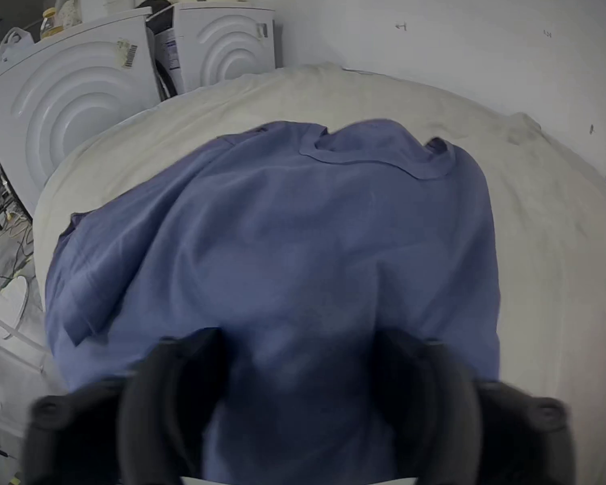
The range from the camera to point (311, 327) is ten centimetres.
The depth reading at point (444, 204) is fifteen centimetres.
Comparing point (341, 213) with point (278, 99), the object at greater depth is point (278, 99).
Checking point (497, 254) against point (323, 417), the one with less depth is point (323, 417).
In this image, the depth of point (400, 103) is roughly thirty-eight centimetres.
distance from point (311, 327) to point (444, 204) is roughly thirteen centimetres
